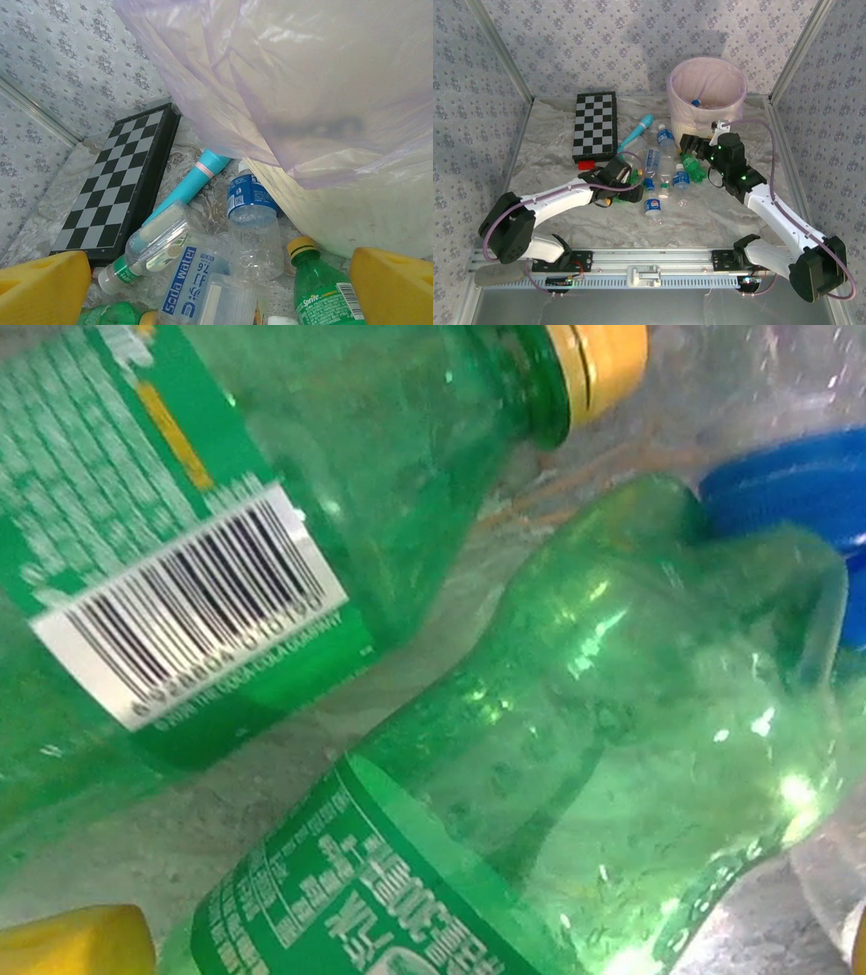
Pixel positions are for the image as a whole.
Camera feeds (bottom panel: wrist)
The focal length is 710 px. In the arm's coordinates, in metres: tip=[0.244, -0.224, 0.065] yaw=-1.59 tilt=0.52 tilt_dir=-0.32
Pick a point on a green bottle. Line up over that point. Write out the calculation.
Green bottle: pixel (589, 766)
Going straight down, the gripper lands at: (499, 942)
Error right in the image ≈ 0.010 m
Error up in the image ≈ 0.023 m
Image right, in the arm's axes = (cos(yaw), sin(yaw)) = (cos(-1.59), sin(-1.59)) = (-0.019, -1.000)
Image up, in the arm's axes = (-sin(yaw), cos(yaw)) = (1.000, -0.019)
Move = error right × image right + error up × image up = 0.010 × (-0.019, -1.000) + 0.023 × (1.000, -0.019) = (0.023, -0.010) m
New position = tip + move = (0.244, -0.224) + (0.023, -0.010) = (0.267, -0.234) m
Distance to move = √(0.023² + (-0.010)²) = 0.025 m
Already lined up (within 0.02 m)? 0.025 ≥ 0.02, so no
